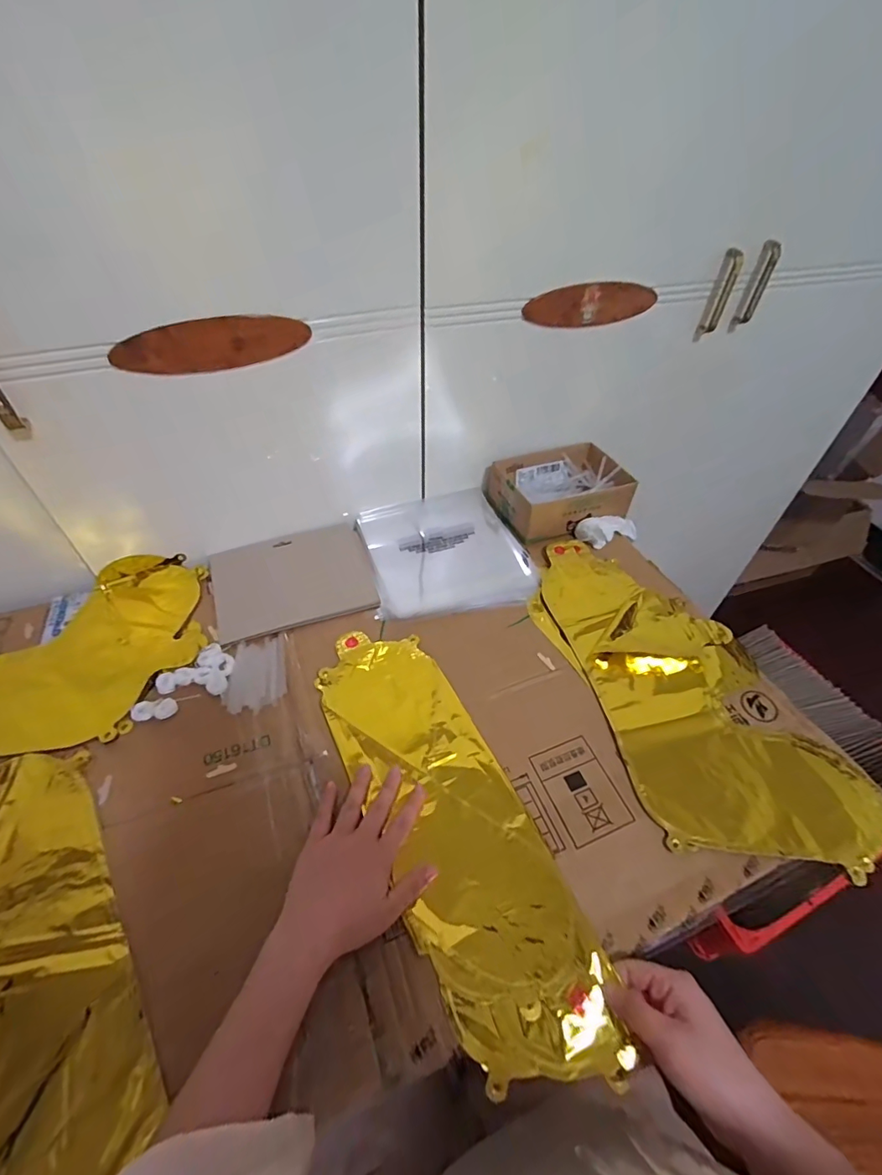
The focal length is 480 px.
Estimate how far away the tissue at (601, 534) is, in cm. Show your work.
Edge pixels: (575, 537), (633, 523)
Real span ≈ 8.9 cm
Span in the image = sqrt((633 - 575)^2 + (537 - 523)^2) = 60 px
Distance from the camera = focal length * real span / span in the image = 480 * 8.9 / 60 = 71.2 cm
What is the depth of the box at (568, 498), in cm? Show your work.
Edge pixels: (492, 507), (635, 479)
Real span ≈ 22.8 cm
Span in the image = sqrt((635 - 492)^2 + (507 - 479)^2) = 146 px
Distance from the camera = focal length * real span / span in the image = 480 * 22.8 / 146 = 75.0 cm
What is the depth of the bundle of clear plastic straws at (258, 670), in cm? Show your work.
Edge pixels: (255, 641), (255, 712)
Real span ≈ 7.8 cm
Span in the image = 712 - 641 = 71 px
Distance from the camera = focal length * real span / span in the image = 480 * 7.8 / 71 = 52.7 cm
